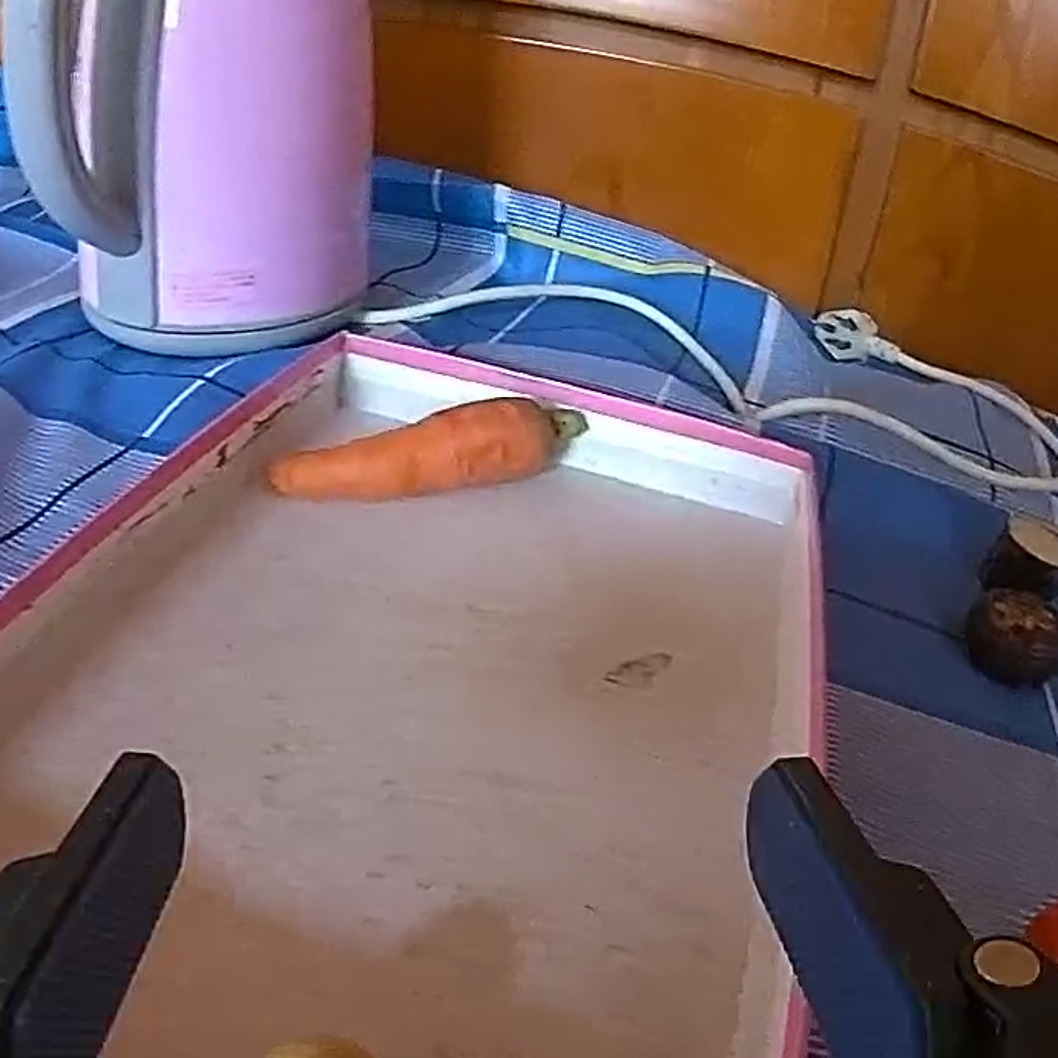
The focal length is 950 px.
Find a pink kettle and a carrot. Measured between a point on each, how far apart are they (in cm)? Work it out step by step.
Pink kettle: pixel (203, 167), depth ≈ 36.2 cm
Carrot: pixel (466, 445), depth ≈ 31.9 cm
Gap in the image plane ≈ 16.2 cm
Depth gap = 36.2 - 31.9 = 4.3 cm
Straight-line distance = √(gap in the image plane² + depth gap²) = √(16.2² + 4.3²) = 16.8 cm
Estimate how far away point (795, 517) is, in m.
0.314
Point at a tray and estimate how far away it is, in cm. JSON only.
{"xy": [466, 735], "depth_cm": 23.3}
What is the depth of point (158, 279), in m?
0.385
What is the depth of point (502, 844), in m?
0.205
